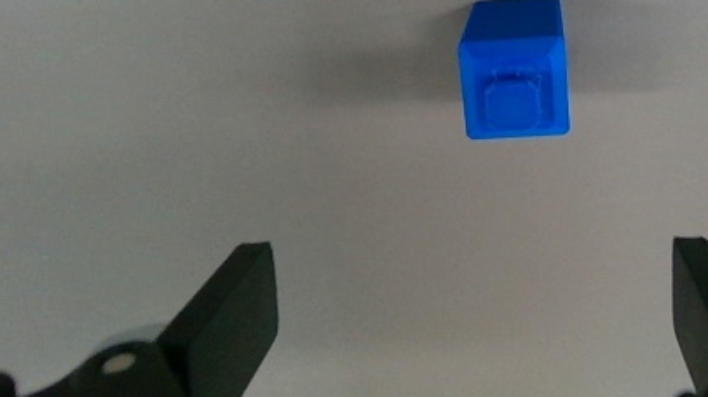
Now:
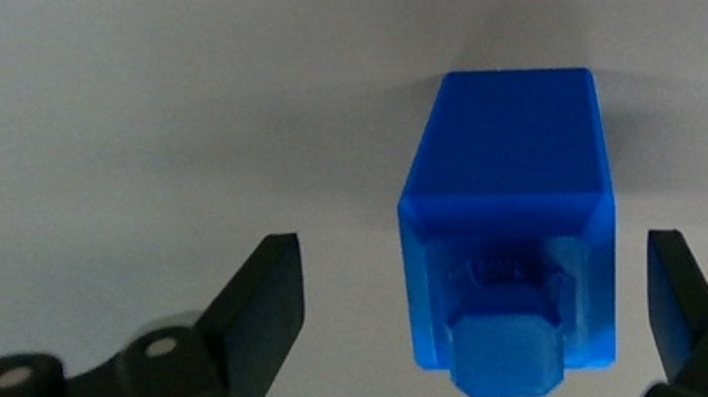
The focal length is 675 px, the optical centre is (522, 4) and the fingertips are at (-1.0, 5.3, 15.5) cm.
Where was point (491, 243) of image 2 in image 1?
[504, 62]
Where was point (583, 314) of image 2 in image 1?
[550, 103]
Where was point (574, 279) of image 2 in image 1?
[546, 81]
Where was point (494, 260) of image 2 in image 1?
[506, 70]
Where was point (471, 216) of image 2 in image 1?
[494, 50]
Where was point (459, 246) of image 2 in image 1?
[489, 65]
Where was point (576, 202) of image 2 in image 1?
[545, 41]
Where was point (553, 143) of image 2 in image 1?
[535, 23]
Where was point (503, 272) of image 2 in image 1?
[510, 73]
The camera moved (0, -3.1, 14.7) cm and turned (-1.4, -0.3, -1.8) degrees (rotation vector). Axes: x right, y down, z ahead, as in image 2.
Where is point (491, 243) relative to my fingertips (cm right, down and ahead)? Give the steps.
Same point in image 1: (504, 62)
Lens distortion: small
With the camera's turn undone = (504, 62) rotated by (1.4, 0.3, 1.8) degrees = (506, 45)
Parallax in y = 45 − 243 = -198 px
Pixels from centre = 45 − 4 = 41 px
Depth = (focal length × move down − pixels from centre × move ahead) / parallax = (675 × (-3.1) − 41 × 14.7) / (-198) = (-2092.5 − 602.7) / (-198) = -2695.2 / (-198) = 13.6 cm
Right of the camera = (x − centre x) × depth / focal length = (491 − 522) × 13.6 / 675 = -0.6 cm
Down from the camera = (y − centre y) × depth / focal length = (243 − 4) × 13.6 / 675 = 4.8 cm
From the fingertips = (right, down, depth) − fingertips = (-0.6, 4.8, 13.6) − (-1.0, 5.3, 15.5) = (0.4, -0.5, -1.9) cm
Would closing now pinch that exact spot? yes
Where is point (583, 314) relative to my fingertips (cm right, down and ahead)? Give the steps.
Same point in image 1: (550, 103)
Lens distortion: small
With the camera's turn undone = (550, 103) rotated by (1.4, 0.3, 1.8) degrees = (551, 87)
Parallax in y = 87 − 314 = -227 px
Pixels from centre = 87 − 4 = 83 px
Depth = (focal length × move down − pixels from centre × move ahead) / parallax = (675 × (-3.1) − 83 × 14.7) / (-227) = (-2092.5 − 1220.1) / (-227) = -3312.6 / (-227) = 14.6 cm
Right of the camera = (x − centre x) × depth / focal length = (583 − 522) × 14.6 / 675 = 1.3 cm
Down from the camera = (y − centre y) × depth / focal length = (314 − 4) × 14.6 / 675 = 6.7 cm
From the fingertips = (right, down, depth) − fingertips = (1.3, 6.7, 14.6) − (-1.0, 5.3, 15.5) = (2.3, 1.4, -0.9) cm
Would closing now pinch that exact spot? maybe
